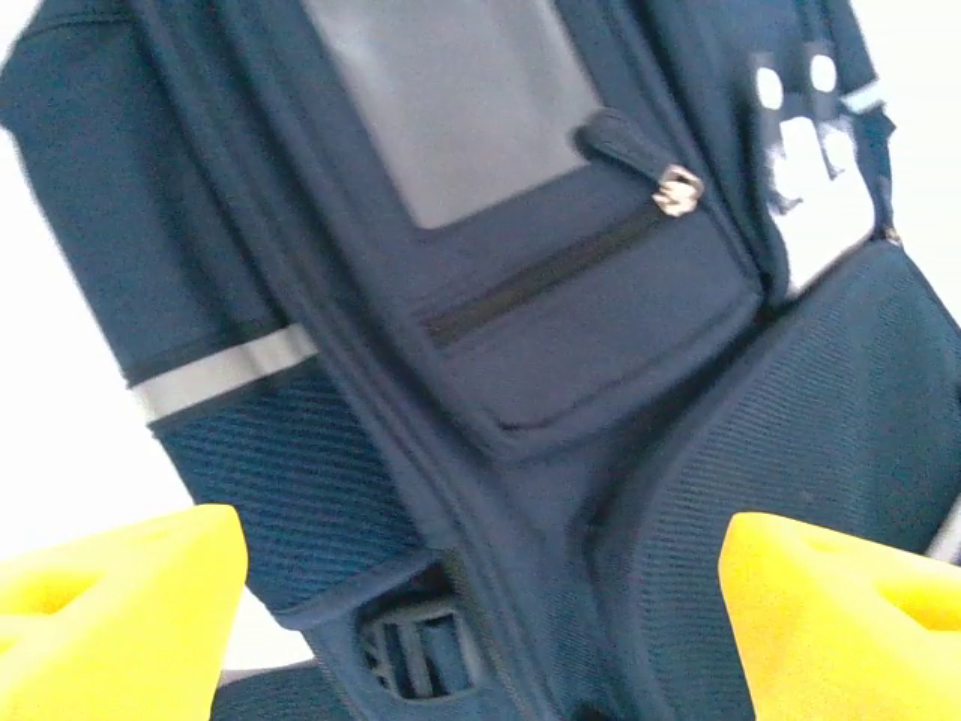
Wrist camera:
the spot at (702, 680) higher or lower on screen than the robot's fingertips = lower
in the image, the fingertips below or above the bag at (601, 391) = below
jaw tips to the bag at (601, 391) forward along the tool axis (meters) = 0.078
